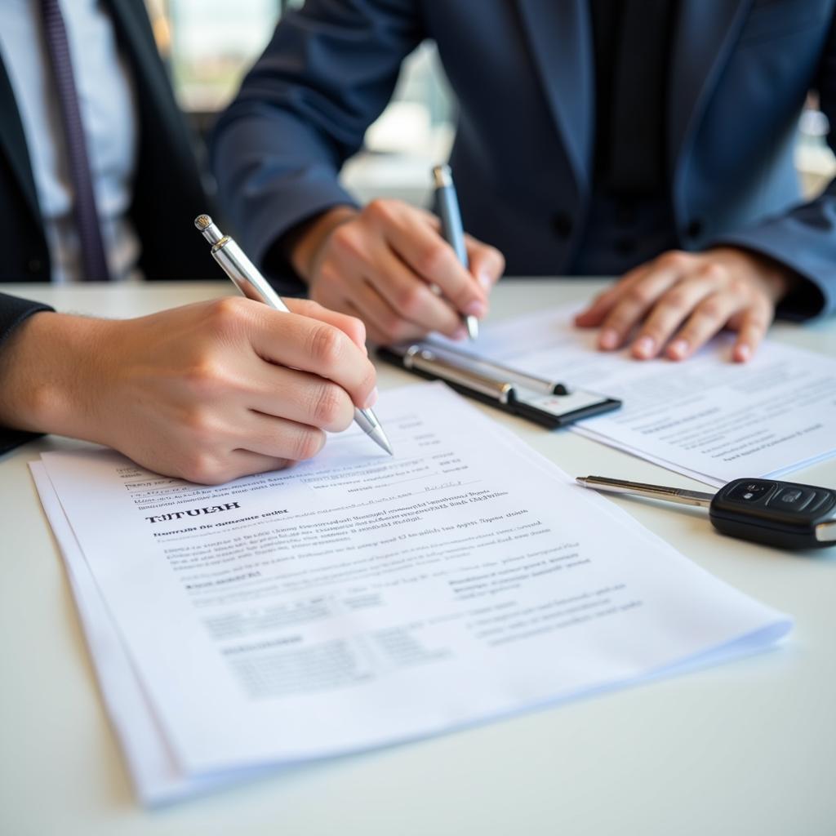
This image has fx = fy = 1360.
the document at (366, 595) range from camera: 48 cm
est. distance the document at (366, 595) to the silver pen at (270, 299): 15 cm
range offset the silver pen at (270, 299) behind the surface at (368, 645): 11 cm
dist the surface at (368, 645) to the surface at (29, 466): 20 cm
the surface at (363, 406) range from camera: 56 cm
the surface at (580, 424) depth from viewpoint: 61 cm
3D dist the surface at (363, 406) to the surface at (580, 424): 11 cm
